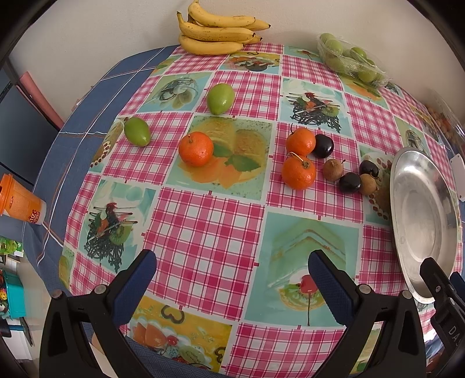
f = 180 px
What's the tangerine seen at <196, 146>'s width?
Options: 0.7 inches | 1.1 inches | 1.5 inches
1.5 inches
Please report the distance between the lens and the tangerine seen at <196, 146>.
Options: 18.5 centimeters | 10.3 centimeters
18.5 centimeters
